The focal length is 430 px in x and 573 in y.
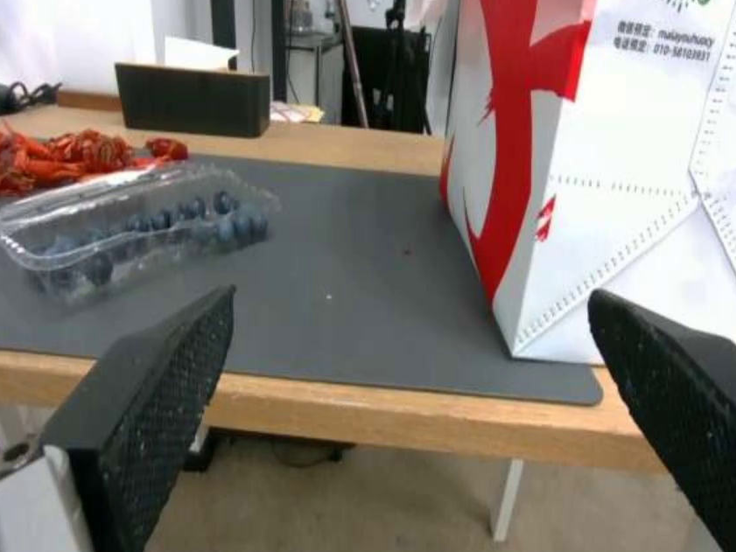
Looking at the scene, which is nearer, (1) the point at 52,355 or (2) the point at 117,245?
(1) the point at 52,355

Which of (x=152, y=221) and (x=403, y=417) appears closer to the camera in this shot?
(x=403, y=417)

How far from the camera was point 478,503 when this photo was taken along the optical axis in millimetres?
1163

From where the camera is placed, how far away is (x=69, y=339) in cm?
27.4

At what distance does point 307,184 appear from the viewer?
55.1 cm

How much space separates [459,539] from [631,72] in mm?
1040

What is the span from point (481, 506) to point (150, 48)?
1137 mm

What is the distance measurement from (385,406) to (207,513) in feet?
3.29

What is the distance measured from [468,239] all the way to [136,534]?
1.110 ft

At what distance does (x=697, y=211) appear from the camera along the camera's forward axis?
25.3cm

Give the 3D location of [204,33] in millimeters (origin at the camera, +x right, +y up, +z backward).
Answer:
(-395, 438, -1025)

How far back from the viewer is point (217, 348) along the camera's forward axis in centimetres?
10.7

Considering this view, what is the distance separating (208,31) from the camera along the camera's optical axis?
3.444ft

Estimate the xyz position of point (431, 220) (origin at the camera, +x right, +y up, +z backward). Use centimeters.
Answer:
(7.2, 4.7, -48.3)

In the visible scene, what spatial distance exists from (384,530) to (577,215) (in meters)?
0.97

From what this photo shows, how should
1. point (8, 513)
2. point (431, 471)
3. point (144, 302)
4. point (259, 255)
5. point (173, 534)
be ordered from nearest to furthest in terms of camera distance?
point (8, 513), point (144, 302), point (259, 255), point (173, 534), point (431, 471)

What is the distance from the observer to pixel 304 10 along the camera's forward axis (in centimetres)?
188.4

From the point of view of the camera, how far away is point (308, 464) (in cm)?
121.1

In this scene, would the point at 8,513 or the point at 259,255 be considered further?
the point at 259,255

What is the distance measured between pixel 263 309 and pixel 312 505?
91.2 centimetres

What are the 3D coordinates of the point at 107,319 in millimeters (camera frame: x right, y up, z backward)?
(-180, -23, -294)

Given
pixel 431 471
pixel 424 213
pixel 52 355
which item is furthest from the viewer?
pixel 431 471

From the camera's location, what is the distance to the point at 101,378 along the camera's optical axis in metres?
0.08
